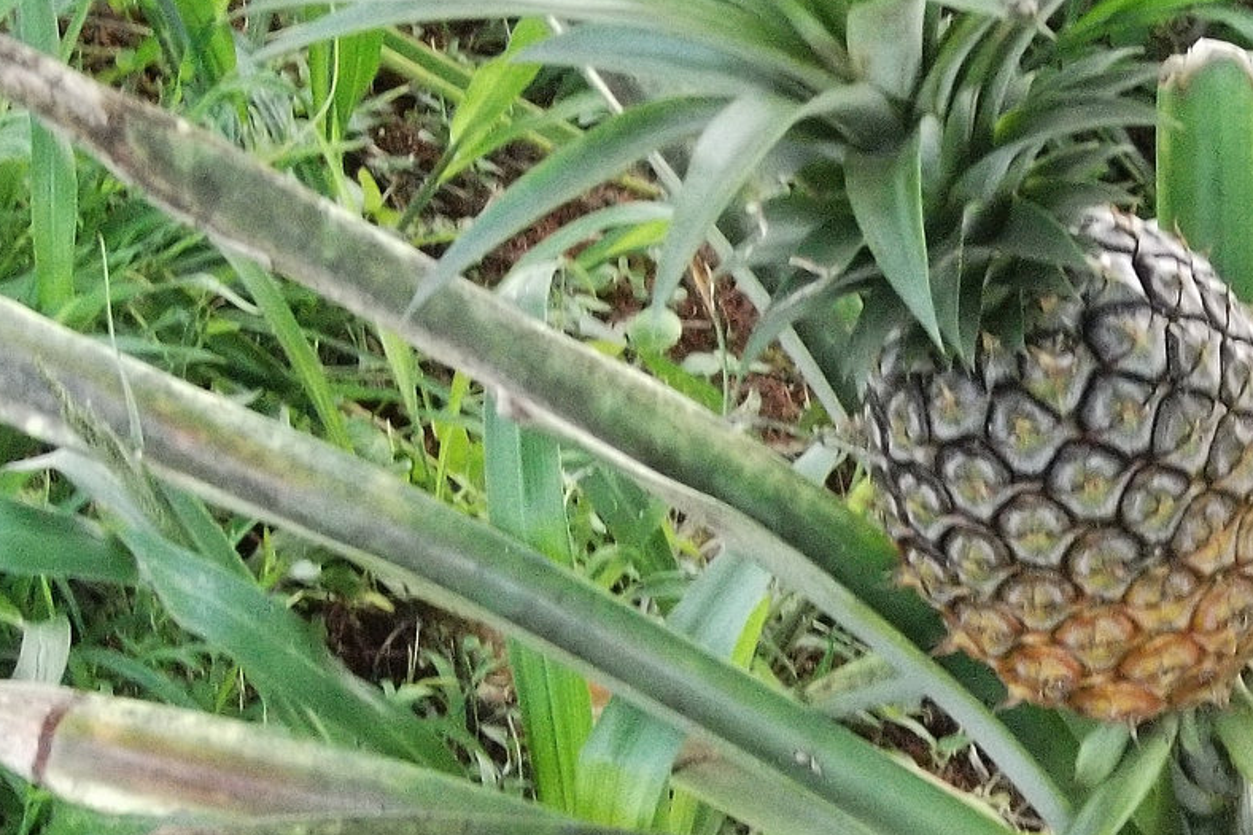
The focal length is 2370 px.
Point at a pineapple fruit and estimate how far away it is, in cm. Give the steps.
Position in the image: (1109, 482)
Opposite edges: (1083, 218), (1144, 716)
Span in pixels = sqrt((1144 - 1083)**2 + (716 - 218)**2) = 502 px
Real span ~ 14.3 cm
Depth = focal length * real span / span in pixels = 2370 * 14.3 / 502 = 67.5 cm
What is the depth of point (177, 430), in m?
0.764
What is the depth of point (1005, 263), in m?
0.668
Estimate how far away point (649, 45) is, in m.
0.644
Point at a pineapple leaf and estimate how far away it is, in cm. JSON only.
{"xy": [562, 7], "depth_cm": 62.5}
